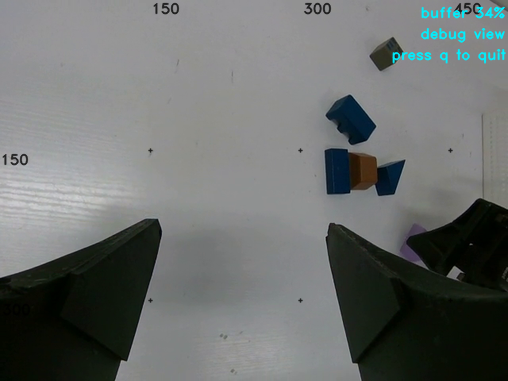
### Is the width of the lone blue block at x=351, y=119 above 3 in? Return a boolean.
false

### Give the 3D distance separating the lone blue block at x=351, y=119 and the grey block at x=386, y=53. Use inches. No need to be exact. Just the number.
5

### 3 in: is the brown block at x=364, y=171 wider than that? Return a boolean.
false

